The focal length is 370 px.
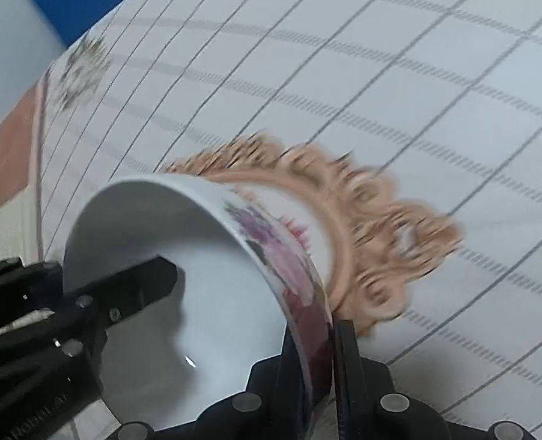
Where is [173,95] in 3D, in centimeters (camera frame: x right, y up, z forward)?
(-9.1, 11.2, 31.6)

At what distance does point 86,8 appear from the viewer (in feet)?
2.431

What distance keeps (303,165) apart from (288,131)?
0.028 meters

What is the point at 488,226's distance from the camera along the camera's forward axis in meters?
0.184

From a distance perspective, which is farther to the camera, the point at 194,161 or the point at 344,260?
the point at 194,161

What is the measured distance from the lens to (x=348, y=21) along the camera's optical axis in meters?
0.230

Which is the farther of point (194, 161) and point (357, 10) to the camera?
point (194, 161)

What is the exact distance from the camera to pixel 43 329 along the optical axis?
0.313 feet

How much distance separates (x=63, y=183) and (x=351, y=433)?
1.542 feet

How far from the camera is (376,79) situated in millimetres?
220

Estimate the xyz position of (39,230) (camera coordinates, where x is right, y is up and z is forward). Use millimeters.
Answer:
(-347, -13, 471)

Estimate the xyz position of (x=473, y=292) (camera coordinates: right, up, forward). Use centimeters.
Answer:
(11.6, -4.2, 18.7)

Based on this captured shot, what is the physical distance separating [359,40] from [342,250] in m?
0.144

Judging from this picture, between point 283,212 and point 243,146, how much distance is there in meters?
0.061

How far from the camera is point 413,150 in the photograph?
0.208m

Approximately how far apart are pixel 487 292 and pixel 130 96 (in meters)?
0.365

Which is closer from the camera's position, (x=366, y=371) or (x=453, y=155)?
(x=366, y=371)

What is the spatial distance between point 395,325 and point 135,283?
0.158 meters

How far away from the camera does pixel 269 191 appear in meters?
0.259

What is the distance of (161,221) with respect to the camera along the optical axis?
5.13 inches

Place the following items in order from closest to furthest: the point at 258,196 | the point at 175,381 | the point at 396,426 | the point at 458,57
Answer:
the point at 396,426 < the point at 175,381 < the point at 458,57 < the point at 258,196

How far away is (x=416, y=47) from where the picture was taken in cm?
20.6

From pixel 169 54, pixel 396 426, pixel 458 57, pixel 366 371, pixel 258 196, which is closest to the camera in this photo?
pixel 396 426
